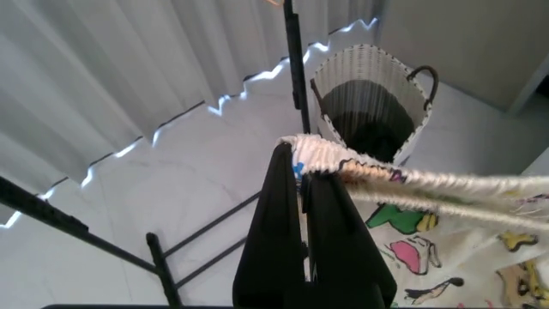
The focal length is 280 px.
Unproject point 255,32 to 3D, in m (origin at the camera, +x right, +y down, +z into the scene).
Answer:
(-0.098, -0.653, 1.461)

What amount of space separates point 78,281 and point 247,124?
1012mm

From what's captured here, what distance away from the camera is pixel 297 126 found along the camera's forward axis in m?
1.436

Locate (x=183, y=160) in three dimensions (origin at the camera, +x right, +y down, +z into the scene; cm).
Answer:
(-45.9, 1.7, 141.5)

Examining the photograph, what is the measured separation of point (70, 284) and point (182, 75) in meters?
1.026

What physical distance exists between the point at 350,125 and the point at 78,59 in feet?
3.678

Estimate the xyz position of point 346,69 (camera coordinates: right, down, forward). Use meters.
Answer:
(0.278, -0.334, 1.077)

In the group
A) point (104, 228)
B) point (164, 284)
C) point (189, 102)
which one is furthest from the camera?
point (189, 102)

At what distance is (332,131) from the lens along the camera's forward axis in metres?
0.796

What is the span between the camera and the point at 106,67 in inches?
45.21

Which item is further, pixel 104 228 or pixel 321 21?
pixel 321 21

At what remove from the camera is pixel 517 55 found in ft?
3.799

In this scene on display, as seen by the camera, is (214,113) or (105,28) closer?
(105,28)

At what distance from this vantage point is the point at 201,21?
1.258m

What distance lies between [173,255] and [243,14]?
1.144 metres

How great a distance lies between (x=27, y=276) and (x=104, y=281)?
0.354m

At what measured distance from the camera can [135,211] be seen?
127.8 cm

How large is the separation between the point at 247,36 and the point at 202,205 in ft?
2.921

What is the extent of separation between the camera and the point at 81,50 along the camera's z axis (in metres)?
1.044

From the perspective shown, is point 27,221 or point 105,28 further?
point 27,221

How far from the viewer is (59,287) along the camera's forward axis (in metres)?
1.109

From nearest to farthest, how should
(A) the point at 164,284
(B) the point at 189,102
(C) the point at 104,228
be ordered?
1. (A) the point at 164,284
2. (C) the point at 104,228
3. (B) the point at 189,102

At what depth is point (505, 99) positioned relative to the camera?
4.176 feet
